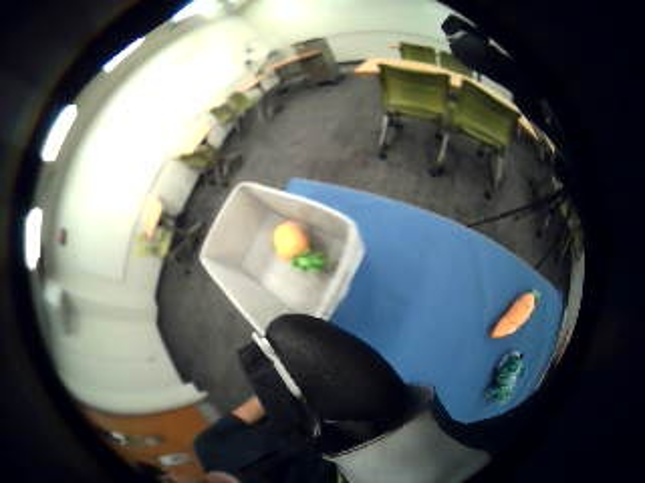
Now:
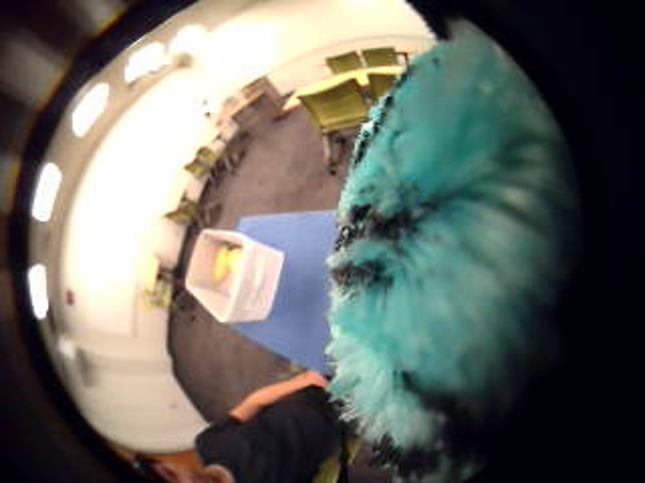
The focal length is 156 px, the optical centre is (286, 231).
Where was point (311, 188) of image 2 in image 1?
[354, 167]
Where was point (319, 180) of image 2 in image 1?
[365, 158]
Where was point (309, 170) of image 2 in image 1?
[356, 146]
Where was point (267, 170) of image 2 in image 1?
[305, 132]
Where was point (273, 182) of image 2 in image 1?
[310, 147]
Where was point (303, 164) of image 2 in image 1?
[350, 137]
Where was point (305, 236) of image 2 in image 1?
[395, 240]
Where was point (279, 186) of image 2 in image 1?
[316, 153]
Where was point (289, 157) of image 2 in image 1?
[334, 126]
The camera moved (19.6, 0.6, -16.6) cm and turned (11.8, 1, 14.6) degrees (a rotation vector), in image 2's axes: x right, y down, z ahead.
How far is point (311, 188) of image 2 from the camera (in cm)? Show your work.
Same point in image 1: (354, 167)
Lens distortion: too large to triangulate
Estimated depth ≈ 149.9 cm
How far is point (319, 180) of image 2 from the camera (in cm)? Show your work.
Same point in image 1: (365, 158)
Lens distortion: too large to triangulate
Estimated depth ≈ 148.6 cm
